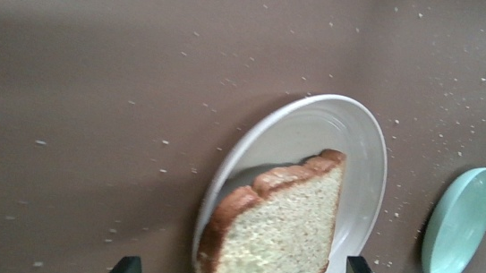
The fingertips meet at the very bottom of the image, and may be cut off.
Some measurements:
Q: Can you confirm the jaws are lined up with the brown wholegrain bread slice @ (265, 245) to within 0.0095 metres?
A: no
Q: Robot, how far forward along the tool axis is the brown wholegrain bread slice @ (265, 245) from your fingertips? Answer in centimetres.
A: approximately 7.0 centimetres
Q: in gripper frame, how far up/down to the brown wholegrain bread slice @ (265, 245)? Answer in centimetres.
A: down: 2.1 centimetres
